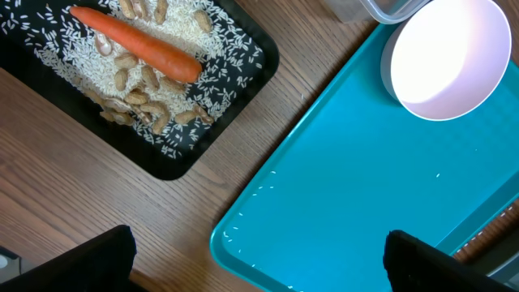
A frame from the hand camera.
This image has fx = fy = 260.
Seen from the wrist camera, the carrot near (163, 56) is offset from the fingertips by 9cm to the left.
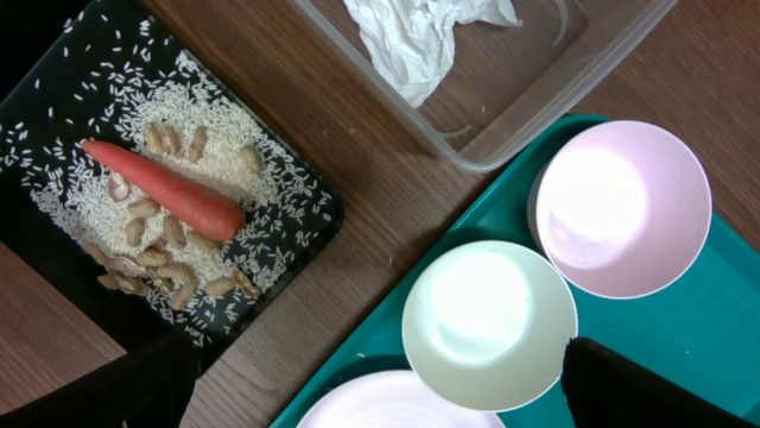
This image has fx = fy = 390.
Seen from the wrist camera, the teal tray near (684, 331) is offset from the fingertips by 25cm to the right.
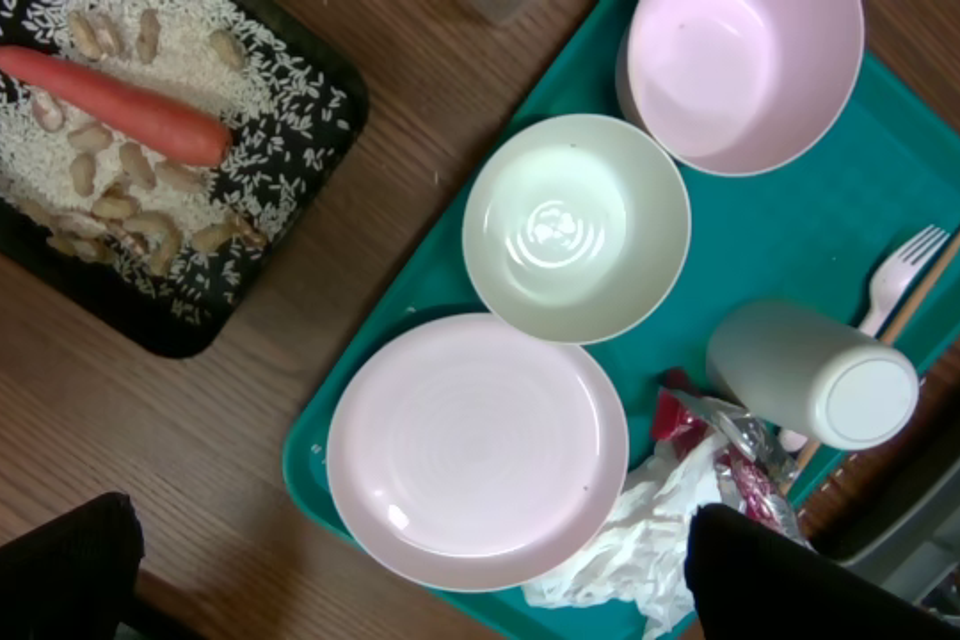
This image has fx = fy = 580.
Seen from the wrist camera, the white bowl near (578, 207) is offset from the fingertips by 9cm to the right.
